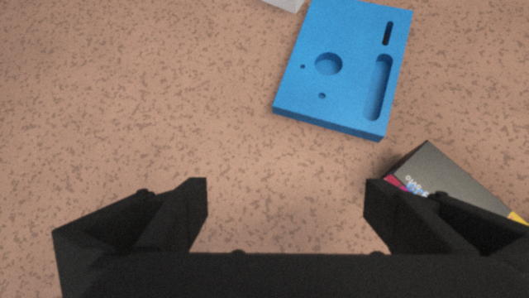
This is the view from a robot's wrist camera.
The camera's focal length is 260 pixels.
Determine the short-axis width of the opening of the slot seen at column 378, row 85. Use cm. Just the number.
1.3

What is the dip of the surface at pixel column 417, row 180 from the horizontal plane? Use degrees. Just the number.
0

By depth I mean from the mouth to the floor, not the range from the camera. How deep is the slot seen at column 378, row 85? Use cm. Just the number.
1.0

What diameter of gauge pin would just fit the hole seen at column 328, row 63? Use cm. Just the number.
2.4

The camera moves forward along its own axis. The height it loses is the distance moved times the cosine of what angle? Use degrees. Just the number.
19

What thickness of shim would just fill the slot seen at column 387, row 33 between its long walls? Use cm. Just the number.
0.5

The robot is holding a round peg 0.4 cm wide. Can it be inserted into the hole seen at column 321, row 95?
Yes

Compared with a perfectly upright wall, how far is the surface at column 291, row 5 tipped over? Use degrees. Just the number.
0

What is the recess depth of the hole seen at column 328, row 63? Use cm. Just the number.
1.0

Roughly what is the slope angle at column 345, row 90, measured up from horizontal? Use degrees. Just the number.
0

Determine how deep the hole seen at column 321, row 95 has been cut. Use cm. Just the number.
0.4

